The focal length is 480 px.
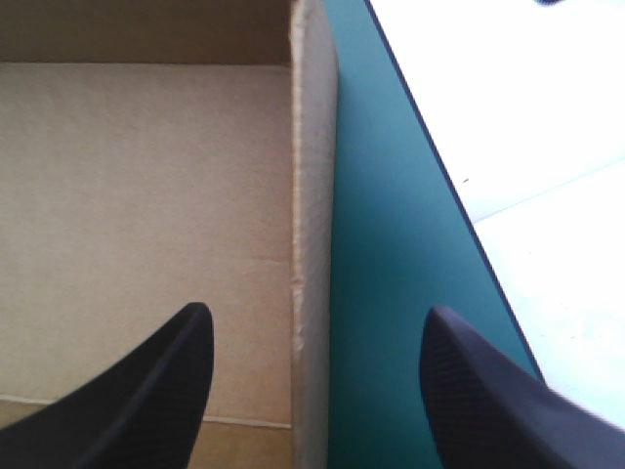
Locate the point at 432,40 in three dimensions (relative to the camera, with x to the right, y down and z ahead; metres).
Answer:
(0.057, -0.082, 0.231)

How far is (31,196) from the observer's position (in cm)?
25.4

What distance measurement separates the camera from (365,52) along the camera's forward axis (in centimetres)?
22.5

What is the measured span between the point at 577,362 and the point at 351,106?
16.2 centimetres

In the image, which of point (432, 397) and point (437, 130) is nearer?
point (432, 397)

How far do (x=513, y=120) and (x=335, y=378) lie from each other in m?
0.150

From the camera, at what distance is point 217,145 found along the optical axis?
240mm

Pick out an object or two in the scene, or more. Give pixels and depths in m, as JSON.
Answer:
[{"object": "tray floor", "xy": [147, 195], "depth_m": 0.247}, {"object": "teal-green cover", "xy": [391, 245], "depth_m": 0.229}]

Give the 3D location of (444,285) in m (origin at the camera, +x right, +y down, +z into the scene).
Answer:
(0.063, 0.035, 0.227)

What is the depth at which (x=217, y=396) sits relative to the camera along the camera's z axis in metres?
0.247

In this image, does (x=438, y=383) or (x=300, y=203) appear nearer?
(x=438, y=383)

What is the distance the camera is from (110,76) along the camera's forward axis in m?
0.245

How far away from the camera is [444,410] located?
10.3 centimetres

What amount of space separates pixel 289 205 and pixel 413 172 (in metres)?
0.062

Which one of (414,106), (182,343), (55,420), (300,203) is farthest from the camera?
(414,106)

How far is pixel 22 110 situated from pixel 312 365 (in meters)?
0.202

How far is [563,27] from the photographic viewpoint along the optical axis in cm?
22.4

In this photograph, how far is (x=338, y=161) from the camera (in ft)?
0.755
